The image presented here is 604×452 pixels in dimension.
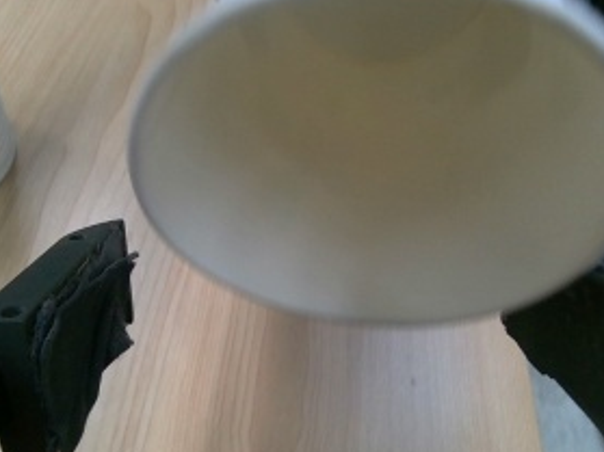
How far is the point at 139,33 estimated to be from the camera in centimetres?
30.2

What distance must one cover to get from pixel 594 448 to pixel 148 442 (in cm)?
21.2

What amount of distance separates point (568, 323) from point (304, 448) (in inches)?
5.37

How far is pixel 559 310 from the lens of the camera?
8.7 centimetres

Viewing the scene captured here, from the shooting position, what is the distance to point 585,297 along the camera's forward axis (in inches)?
3.21

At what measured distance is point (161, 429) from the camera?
0.18m

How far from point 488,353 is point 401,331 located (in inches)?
1.82

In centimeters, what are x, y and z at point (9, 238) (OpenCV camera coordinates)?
(-13.4, 0.6, 20.5)

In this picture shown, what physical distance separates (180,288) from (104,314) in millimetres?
134

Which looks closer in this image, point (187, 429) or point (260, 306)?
point (187, 429)

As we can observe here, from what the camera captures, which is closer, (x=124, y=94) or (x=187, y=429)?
(x=187, y=429)

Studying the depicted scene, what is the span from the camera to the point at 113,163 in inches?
9.53

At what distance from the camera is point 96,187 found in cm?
23.2

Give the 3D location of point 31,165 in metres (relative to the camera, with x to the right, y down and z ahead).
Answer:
(-0.137, -0.031, 0.229)

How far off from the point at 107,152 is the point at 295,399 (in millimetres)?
159

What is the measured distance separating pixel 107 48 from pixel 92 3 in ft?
0.15

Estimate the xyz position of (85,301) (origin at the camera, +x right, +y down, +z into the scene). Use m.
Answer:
(-0.036, 0.013, 0.076)

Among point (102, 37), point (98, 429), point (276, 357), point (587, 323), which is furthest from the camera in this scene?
point (102, 37)

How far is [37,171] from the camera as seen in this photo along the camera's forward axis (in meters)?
0.23

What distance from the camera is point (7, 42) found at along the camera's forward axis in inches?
10.62

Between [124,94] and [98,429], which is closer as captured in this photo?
[98,429]

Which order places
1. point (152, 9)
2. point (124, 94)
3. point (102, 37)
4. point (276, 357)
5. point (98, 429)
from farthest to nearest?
point (152, 9) → point (102, 37) → point (124, 94) → point (276, 357) → point (98, 429)

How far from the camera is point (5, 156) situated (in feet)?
0.71
